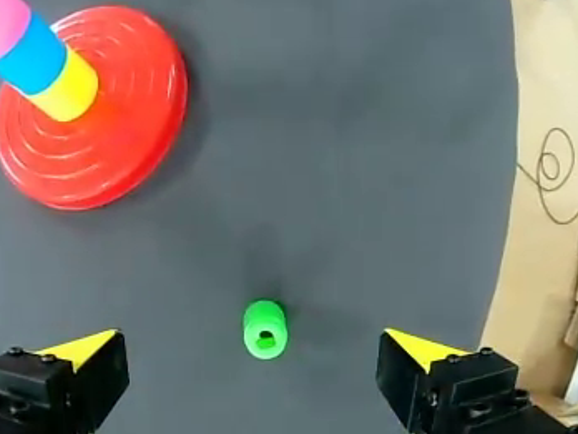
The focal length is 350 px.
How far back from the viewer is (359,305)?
24.5 centimetres

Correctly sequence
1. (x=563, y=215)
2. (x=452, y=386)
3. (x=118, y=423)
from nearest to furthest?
(x=452, y=386) → (x=118, y=423) → (x=563, y=215)

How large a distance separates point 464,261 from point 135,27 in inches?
12.45

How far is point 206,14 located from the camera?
25.3cm

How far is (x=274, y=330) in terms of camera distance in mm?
191

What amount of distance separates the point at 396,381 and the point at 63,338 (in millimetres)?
253

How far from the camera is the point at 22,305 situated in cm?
22.5

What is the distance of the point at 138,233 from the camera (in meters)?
0.238

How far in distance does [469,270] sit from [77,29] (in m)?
0.373

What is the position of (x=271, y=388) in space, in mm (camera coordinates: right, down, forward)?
(-11, 125, 236)

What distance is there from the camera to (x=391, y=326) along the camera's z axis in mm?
245

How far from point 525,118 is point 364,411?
1.275 m

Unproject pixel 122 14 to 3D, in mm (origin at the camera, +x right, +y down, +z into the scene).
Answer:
(-132, -165, 226)

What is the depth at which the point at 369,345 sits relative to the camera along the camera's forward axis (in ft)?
0.797

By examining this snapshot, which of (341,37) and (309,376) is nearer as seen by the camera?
(309,376)

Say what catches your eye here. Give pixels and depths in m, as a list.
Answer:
- green cylinder (264, 330): 0.190 m

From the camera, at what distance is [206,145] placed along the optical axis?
9.70 inches

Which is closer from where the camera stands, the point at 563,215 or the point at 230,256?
the point at 230,256
